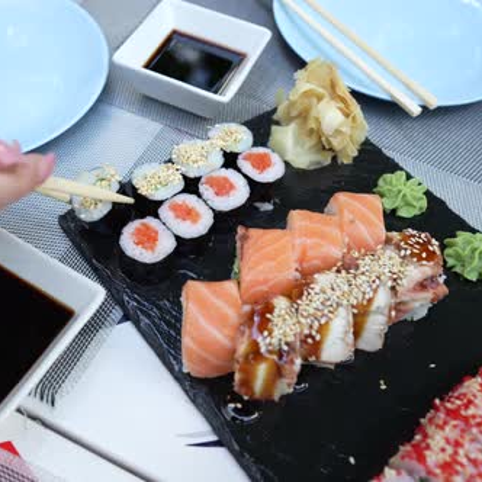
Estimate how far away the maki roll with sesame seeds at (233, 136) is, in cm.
33.8
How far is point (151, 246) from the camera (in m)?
0.298
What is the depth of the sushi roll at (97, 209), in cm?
30.8
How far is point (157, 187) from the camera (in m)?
0.319
